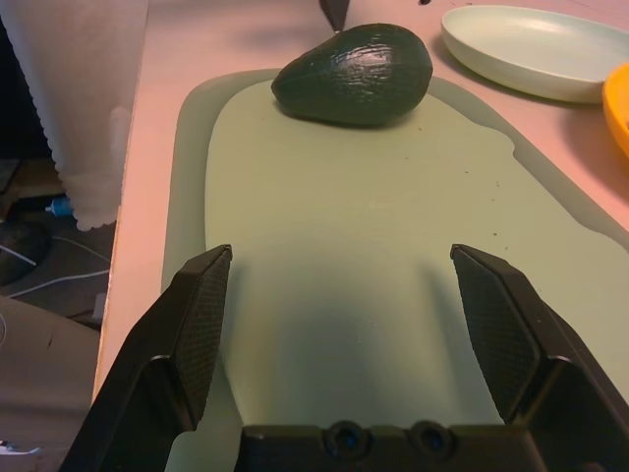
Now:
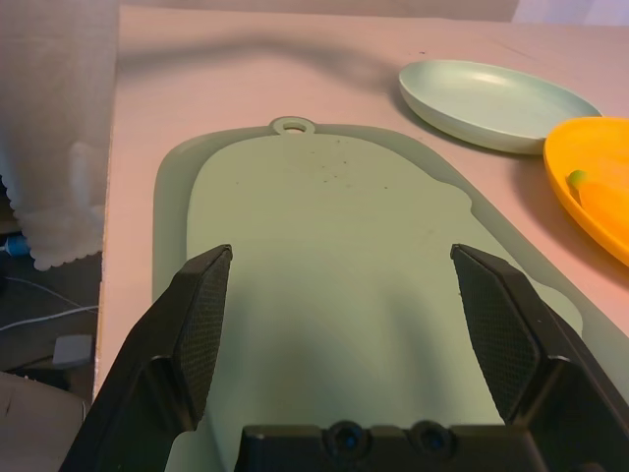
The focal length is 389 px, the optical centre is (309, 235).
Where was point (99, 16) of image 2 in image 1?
out of view
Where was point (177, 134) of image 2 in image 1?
[204, 74]
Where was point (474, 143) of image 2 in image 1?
[521, 89]
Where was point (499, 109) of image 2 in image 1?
[553, 57]
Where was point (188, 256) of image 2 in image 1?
[207, 186]
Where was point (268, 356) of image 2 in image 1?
[283, 283]
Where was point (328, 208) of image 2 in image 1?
[356, 147]
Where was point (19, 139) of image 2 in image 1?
[62, 102]
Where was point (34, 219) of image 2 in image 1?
[77, 182]
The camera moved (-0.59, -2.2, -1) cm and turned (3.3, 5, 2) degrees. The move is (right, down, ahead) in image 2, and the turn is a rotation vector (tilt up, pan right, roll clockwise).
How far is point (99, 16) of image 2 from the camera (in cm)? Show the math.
Same point in image 1: out of view, so can't triangulate
Depth ≈ 79.4 cm
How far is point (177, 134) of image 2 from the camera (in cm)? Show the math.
Same point in image 1: (204, 74)
Lens distortion: small
Corrected for the turn = (204, 74) rotated by (-3.3, -5, -2) degrees = (164, 100)
Shift in y = 100 - 134 = -34 px
Pixels from centre = 100 - 235 = -135 px
Depth = (focal length × move down - pixels from centre × move ahead) / shift = (389 × (-2.2) - (-135) × (-1)) / (-34) = (-855.8 - 135) / (-34) = -990.8 / (-34) = 29.1 cm
